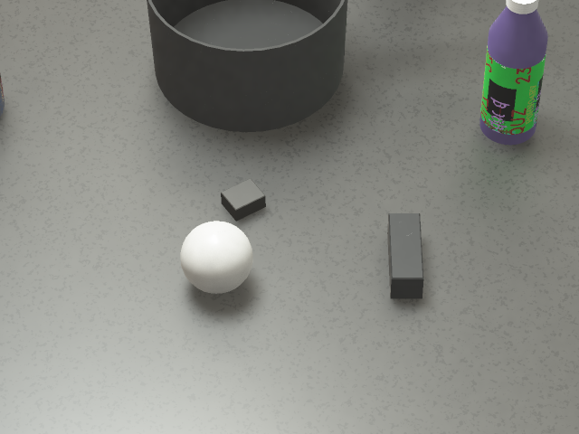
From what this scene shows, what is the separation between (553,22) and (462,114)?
0.551 feet

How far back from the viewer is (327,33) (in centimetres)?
189.7

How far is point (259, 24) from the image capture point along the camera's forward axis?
80.51 inches

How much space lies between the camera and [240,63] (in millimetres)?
1875

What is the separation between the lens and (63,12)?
2.064 metres

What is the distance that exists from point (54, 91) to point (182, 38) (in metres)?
0.180

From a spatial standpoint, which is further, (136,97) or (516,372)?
(136,97)

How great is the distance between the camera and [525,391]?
1742 millimetres

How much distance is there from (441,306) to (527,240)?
0.116 metres

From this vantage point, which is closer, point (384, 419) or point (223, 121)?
point (384, 419)

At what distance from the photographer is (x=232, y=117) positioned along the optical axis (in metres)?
1.936

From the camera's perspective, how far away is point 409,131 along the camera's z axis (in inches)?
76.76

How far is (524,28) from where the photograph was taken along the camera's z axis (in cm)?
183.2

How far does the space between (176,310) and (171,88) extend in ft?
0.860

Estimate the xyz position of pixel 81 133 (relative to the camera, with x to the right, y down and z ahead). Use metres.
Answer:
(-0.206, -0.083, 1.950)

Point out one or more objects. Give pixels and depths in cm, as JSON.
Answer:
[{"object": "ball", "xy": [216, 257], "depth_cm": 176.8}]

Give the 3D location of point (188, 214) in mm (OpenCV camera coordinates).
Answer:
(-97, -2, 1879)

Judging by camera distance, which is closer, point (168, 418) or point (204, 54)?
point (168, 418)
